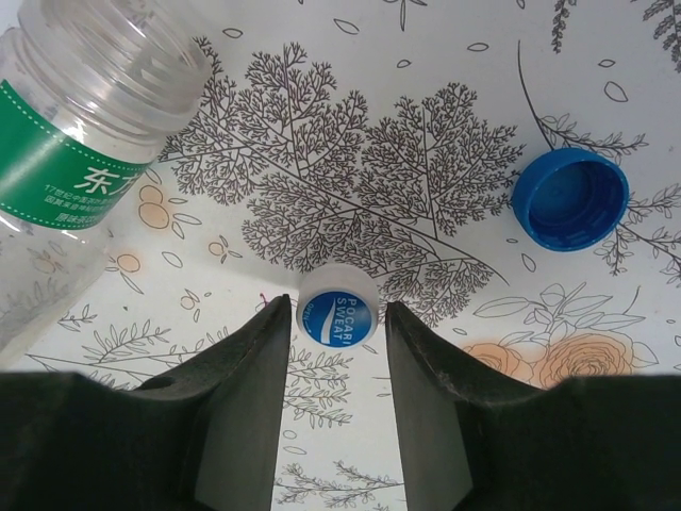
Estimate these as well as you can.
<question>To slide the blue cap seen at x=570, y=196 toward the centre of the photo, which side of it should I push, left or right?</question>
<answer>right</answer>
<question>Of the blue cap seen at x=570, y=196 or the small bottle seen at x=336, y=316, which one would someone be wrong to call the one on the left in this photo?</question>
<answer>the blue cap</answer>
